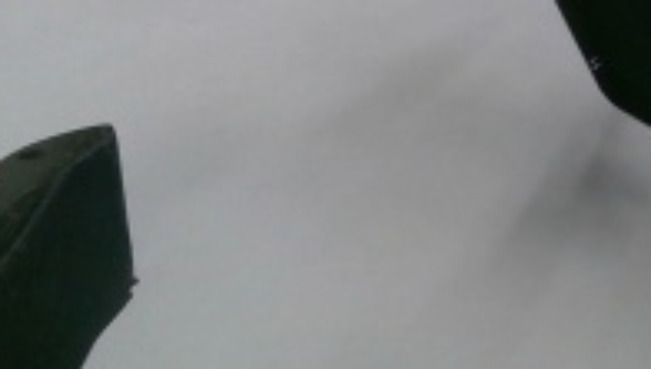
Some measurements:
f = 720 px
So how far away from us is the spot at pixel (137, 254) in this picture? Measure in centimetres. No need to be exact. Digits only.
Answer:
27
Judging from the image, how far is the spot at pixel (589, 137) from the spot at pixel (562, 207)? Measure in centimetres. No need to be exact. Digits only.
Answer:
7
From the camera, how far is the spot at pixel (473, 280)? Measure in centimetres. No need to be exact. Digits only.
Answer:
27
Tell which is farther away: the spot at pixel (181, 314) or the spot at pixel (84, 88).
Answer:
spot at pixel (84, 88)
What is the Euclidean distance between the spot at pixel (473, 280) and the spot at pixel (84, 88)? Measure in centimetres. No need to be exact. Digits only.
Answer:
22
Which is nearer in depth, the spot at pixel (104, 38) or the spot at pixel (562, 207)?
Answer:
spot at pixel (562, 207)
